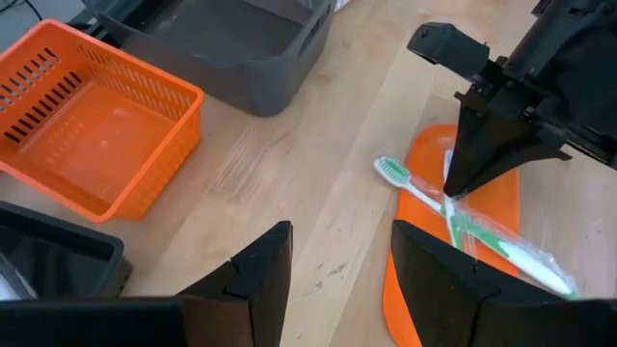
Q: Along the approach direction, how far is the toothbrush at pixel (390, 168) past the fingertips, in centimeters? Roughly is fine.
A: 16 centimeters
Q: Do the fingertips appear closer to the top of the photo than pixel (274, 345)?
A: yes
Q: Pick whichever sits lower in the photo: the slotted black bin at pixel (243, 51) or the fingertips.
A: the fingertips
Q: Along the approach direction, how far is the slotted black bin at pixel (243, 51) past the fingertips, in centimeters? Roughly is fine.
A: 24 centimeters
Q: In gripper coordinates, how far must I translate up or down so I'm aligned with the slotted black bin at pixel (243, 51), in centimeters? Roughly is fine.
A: 7 centimeters up
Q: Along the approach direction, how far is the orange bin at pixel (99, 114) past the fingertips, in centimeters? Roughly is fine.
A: 18 centimeters
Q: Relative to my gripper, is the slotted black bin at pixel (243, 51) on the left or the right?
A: left
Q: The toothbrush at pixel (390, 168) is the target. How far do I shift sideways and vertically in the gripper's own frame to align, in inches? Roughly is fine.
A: 2 inches to the right, 1 inch down
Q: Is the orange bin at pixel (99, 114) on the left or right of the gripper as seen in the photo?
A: left
